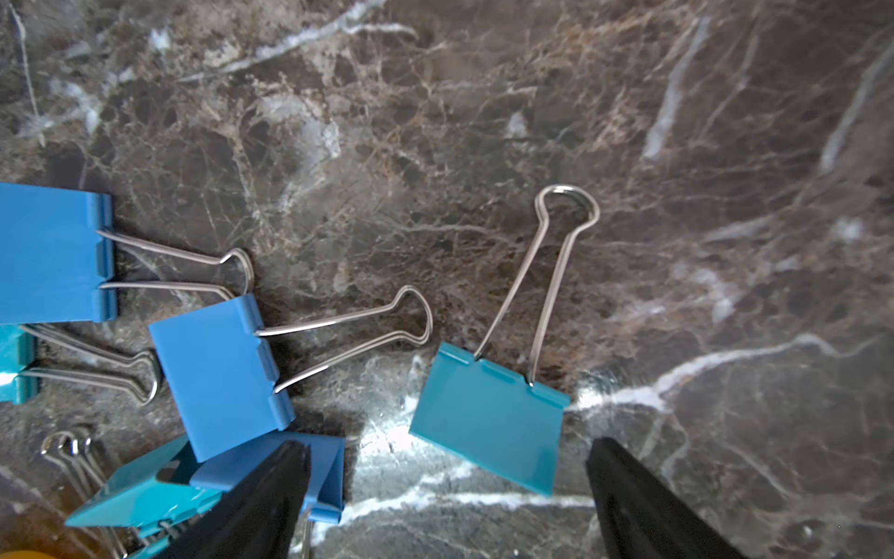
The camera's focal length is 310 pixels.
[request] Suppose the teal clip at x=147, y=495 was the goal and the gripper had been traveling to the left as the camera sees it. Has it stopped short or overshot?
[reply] Stopped short
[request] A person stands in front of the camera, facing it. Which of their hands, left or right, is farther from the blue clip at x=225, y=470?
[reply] Left
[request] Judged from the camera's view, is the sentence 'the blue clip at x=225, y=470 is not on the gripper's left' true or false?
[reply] False
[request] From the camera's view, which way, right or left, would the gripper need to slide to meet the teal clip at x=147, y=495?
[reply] Left
